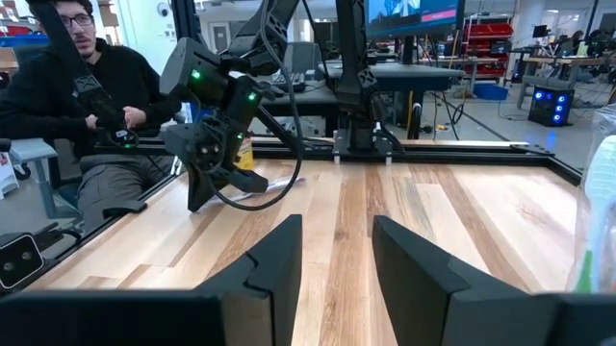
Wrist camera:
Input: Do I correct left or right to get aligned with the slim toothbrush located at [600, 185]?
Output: right
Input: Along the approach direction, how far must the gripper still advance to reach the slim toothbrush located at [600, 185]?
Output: 1.6 inches
